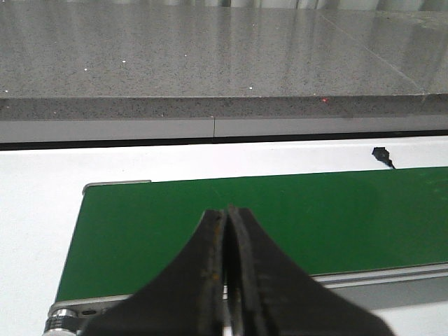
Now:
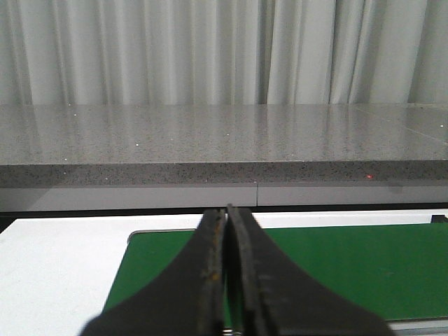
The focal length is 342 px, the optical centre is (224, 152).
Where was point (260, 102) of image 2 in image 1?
[223, 3]
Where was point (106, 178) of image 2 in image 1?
[55, 112]
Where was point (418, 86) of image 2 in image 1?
out of view
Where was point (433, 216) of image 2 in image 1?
[375, 149]
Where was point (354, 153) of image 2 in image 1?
[311, 86]
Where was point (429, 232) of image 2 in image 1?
[364, 180]
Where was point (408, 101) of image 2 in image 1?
[377, 8]
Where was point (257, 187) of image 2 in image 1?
[214, 121]
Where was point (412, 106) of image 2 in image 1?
[379, 15]
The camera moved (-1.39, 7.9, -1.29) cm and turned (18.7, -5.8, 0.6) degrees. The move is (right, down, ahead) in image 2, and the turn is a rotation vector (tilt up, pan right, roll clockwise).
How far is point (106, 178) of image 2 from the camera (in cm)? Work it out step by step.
In image 1: (55, 112)
Lens distortion: small
Corrected for the turn = (55, 112) rotated by (-18.7, 5.8, -0.6) degrees = (94, 226)
Parallax in y = 226 − 178 = 48 px
Pixels from centre = 226 − 152 = 74 px
Depth = (focal length × move down − pixels from centre × move ahead) / parallax = (342 × 7.9 − 74 × (-1.29)) / 48 = (2701.8 − (-95.46)) / 48 = 2797.26 / 48 = 58.3 cm
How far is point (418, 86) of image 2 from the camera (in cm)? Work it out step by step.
In image 1: out of view, so can't triangulate
Depth by eye ≈ 120.6 cm
